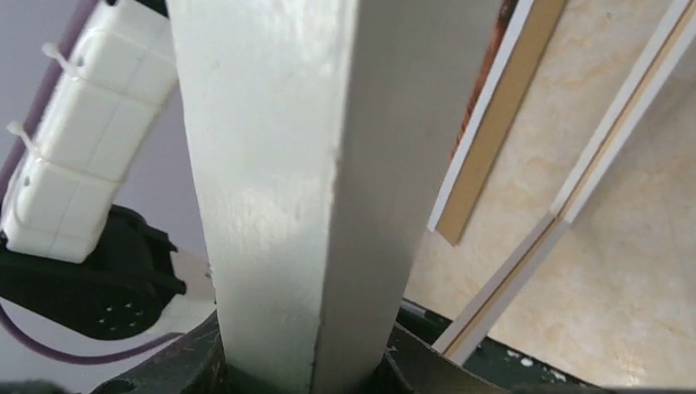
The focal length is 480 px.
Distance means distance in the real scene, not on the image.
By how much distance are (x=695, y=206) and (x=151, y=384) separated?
37.1 cm

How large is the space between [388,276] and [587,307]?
380mm

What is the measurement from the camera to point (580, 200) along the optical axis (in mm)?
398

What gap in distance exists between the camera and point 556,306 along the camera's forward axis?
1.383ft

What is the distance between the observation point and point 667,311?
0.35 metres

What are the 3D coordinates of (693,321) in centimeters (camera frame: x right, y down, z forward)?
(23.4, 8.5, 33.2)

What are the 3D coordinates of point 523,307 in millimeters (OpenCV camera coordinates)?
(163, 104, 452)

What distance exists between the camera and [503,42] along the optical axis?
1.548ft

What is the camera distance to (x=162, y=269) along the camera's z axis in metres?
0.37

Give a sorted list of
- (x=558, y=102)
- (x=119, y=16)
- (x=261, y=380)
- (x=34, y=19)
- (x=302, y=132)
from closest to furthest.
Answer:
(x=302, y=132)
(x=261, y=380)
(x=119, y=16)
(x=558, y=102)
(x=34, y=19)

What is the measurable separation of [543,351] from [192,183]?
1.860 feet

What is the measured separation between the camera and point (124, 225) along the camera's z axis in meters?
0.36

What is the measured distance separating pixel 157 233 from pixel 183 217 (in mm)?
392

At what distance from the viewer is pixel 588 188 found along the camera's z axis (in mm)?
391

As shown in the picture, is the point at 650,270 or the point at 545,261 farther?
the point at 545,261

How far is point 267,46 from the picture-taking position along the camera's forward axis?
5.4 centimetres

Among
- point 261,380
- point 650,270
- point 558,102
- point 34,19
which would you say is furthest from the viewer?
point 34,19

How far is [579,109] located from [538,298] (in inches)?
6.57

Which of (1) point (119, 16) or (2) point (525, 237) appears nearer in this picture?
(1) point (119, 16)

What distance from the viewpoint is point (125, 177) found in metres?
0.29

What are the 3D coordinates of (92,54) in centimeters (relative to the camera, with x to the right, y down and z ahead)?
(-13.2, -7.3, 24.1)

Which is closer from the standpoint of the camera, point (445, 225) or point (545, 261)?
point (545, 261)

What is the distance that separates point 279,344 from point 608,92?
38.7cm
